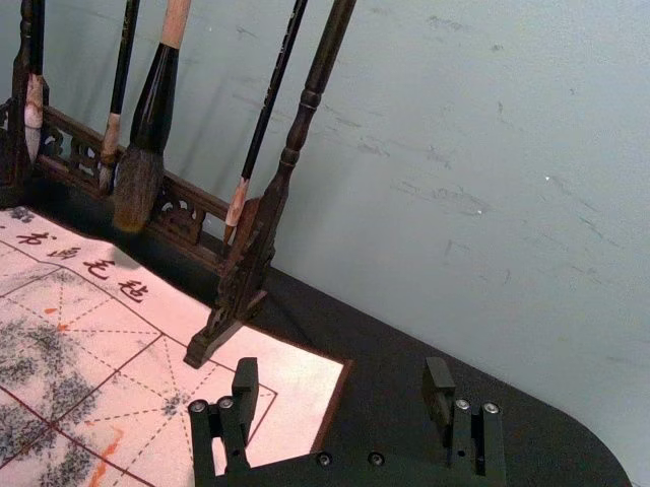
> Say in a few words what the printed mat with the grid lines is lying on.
the black tabletop
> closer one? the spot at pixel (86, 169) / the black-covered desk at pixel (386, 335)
spot at pixel (86, 169)
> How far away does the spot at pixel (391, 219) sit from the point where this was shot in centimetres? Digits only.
40.2
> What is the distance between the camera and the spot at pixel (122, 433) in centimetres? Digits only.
23.4
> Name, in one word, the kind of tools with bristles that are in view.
brushes
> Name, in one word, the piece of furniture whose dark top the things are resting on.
table
